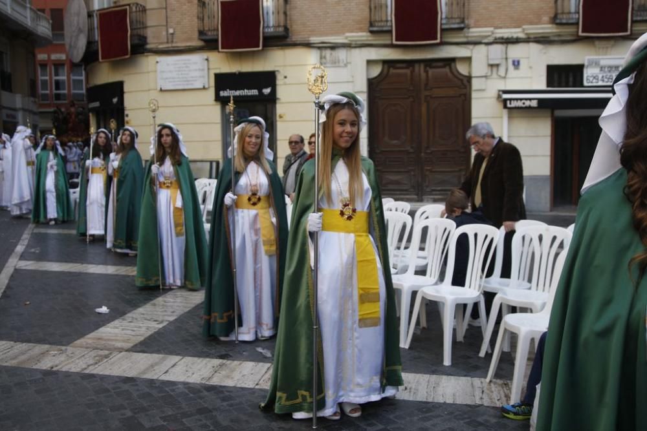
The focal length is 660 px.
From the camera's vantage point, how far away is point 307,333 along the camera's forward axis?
3.95 m

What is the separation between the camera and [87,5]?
20500 millimetres

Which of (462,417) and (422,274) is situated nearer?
(462,417)

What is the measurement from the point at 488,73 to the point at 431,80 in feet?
4.65

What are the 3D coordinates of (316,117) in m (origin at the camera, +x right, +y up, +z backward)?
(-0.04, 0.57, -3.83)

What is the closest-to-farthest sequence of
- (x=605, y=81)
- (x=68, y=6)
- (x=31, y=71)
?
(x=605, y=81) < (x=68, y=6) < (x=31, y=71)

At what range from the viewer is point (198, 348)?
18.2 ft

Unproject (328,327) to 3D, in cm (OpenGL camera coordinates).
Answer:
(3, -68, -397)

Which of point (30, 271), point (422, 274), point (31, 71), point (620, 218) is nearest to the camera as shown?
point (620, 218)

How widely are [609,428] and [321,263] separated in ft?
7.45

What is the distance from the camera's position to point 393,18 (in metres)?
16.3

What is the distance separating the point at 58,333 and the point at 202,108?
500 inches

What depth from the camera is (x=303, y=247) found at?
4.06m

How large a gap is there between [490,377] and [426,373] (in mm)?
480

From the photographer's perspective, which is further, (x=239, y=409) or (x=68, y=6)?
(x=68, y=6)

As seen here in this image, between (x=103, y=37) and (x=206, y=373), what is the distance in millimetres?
16384

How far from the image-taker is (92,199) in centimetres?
1204

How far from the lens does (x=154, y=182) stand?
8.06 meters

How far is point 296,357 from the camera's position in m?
3.96

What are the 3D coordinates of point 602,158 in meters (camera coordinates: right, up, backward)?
(0.88, 0.18, -2.07)

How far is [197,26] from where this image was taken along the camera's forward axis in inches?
706

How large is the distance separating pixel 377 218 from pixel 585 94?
43.4 feet
